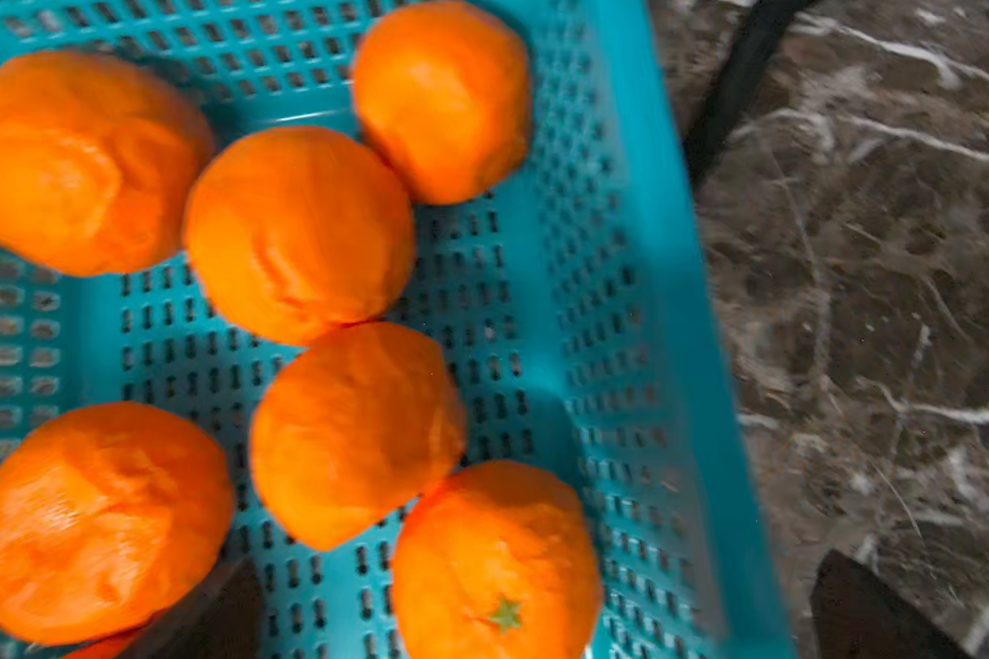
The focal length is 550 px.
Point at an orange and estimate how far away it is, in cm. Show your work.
Position in the image: (77, 147)
Endpoints: (38, 263), (107, 56)
Size in the image = √((107 − 38)² + (263 − 56)²) = 218 px
True size ≈ 7.2 cm
Distance from the camera = focal length × true size ÷ size in the image = 550 × 7.2 ÷ 218 = 18.2 cm
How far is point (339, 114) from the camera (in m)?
0.253
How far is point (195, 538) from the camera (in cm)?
18.3
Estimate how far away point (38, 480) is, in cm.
17.0
